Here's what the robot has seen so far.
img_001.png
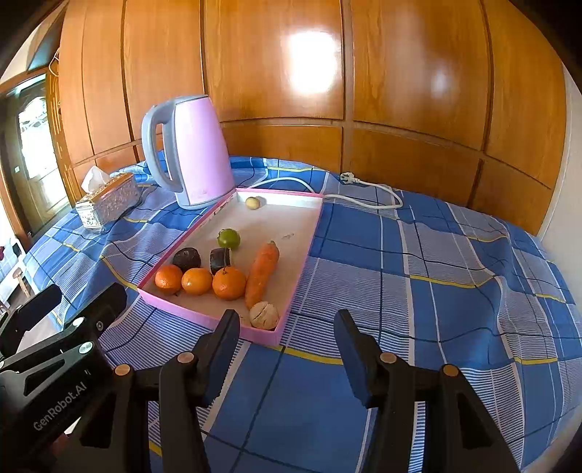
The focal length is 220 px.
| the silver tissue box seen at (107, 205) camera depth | 0.412 m. |
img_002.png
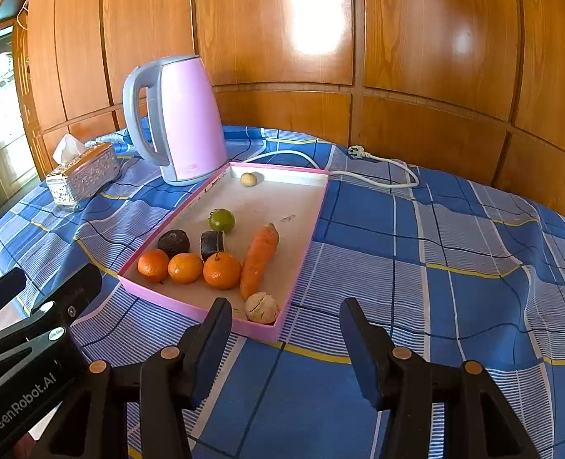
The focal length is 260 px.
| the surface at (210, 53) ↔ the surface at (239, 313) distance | 0.586 m. |
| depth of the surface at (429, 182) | 0.445 m. |
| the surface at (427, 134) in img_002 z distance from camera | 0.474 m. |
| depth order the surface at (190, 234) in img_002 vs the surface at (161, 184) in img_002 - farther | The surface at (161, 184) in img_002. |
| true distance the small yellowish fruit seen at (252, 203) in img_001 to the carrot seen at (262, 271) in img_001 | 0.200 m. |
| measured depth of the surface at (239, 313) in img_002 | 0.234 m. |
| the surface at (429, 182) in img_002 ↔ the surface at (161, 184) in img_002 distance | 0.534 m. |
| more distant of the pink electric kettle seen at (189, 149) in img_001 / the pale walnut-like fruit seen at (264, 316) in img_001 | The pink electric kettle. |
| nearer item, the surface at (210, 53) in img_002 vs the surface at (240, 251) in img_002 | The surface at (240, 251) in img_002. |
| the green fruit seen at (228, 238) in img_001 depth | 0.315 m. |
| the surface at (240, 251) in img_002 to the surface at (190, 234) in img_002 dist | 0.081 m. |
